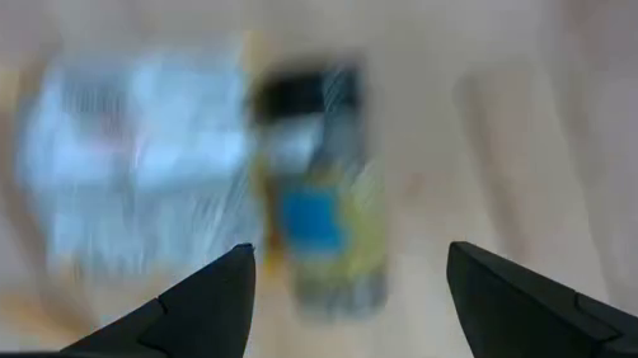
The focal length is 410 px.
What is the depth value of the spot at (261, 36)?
20.2 cm
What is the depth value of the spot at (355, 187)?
16.0 cm
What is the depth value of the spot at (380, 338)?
21.2 cm
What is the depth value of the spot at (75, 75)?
17.0 cm
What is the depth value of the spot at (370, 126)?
20.0 cm
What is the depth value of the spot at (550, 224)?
19.3 cm
